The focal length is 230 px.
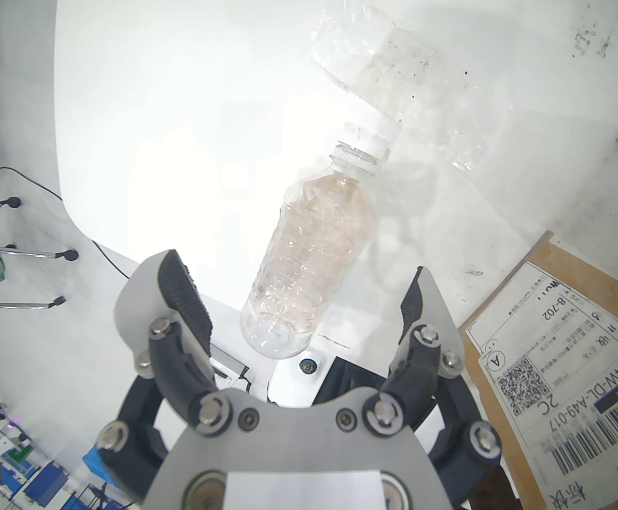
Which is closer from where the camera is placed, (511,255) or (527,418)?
(527,418)

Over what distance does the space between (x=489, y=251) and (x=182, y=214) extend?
275 millimetres

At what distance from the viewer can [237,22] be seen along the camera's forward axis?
0.498 feet

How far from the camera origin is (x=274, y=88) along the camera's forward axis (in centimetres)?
16.5

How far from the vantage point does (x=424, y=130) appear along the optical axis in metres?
0.155

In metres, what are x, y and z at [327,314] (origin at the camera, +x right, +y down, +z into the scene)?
(0.028, 0.058, 0.236)

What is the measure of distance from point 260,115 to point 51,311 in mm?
2112

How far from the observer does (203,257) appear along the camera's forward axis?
0.245m

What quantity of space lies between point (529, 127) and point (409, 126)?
78 millimetres

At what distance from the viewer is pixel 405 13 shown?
13.0 centimetres

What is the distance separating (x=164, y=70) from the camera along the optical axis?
17.6 centimetres

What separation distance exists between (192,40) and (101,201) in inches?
7.57

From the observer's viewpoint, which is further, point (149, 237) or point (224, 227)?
point (149, 237)

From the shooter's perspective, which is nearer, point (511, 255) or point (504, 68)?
point (504, 68)

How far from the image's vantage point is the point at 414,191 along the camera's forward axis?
172 millimetres

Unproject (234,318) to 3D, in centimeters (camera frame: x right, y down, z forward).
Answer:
(-31.4, 29.4, 109.8)

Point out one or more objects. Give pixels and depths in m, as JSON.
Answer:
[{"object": "white shipping label", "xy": [545, 372], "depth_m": 0.117}]

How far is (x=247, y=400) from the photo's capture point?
64 mm
